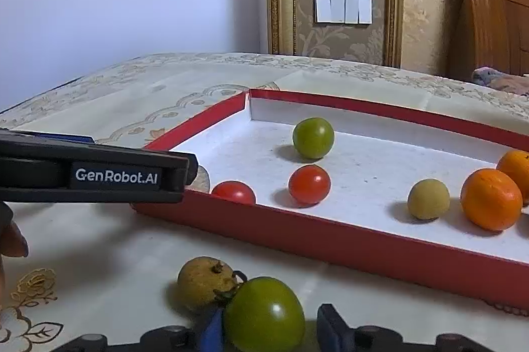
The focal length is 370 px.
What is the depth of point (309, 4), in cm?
88.8
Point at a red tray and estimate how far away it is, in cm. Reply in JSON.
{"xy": [385, 149], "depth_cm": 31.8}
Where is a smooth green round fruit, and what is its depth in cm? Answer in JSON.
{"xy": [262, 319], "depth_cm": 12.9}
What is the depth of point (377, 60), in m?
1.026
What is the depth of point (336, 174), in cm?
28.4
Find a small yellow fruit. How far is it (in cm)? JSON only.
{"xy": [430, 199], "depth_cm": 21.9}
